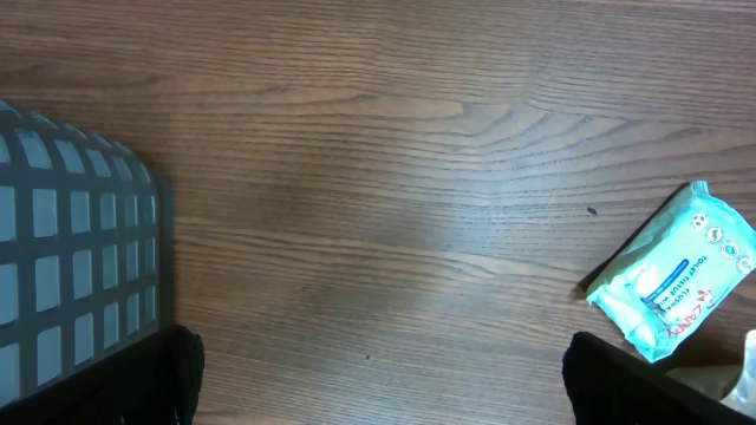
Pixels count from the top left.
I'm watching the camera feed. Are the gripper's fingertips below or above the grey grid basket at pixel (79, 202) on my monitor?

below

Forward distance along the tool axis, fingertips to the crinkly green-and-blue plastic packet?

159 mm

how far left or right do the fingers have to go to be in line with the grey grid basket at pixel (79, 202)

166 mm to the left

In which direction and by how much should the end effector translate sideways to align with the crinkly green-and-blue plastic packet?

213 mm to the right

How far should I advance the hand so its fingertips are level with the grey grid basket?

121 mm

